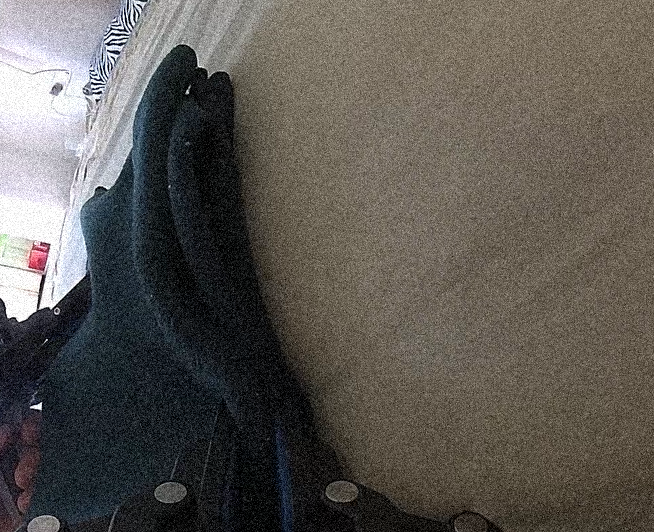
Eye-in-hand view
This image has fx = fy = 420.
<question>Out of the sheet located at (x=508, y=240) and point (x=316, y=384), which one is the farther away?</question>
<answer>Point (x=316, y=384).</answer>
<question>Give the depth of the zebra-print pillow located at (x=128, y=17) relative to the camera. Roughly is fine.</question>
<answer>111 centimetres.</answer>
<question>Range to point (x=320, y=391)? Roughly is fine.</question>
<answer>12 centimetres.</answer>
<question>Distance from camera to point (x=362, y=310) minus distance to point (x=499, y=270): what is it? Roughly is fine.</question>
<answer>3 centimetres.</answer>
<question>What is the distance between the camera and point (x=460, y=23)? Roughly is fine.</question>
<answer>11 centimetres.</answer>
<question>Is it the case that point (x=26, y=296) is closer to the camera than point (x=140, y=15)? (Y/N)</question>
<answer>N.</answer>
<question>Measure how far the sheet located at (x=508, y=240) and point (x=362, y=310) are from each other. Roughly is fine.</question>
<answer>5 centimetres.</answer>
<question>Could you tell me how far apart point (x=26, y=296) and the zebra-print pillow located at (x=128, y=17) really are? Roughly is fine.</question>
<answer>194 centimetres.</answer>
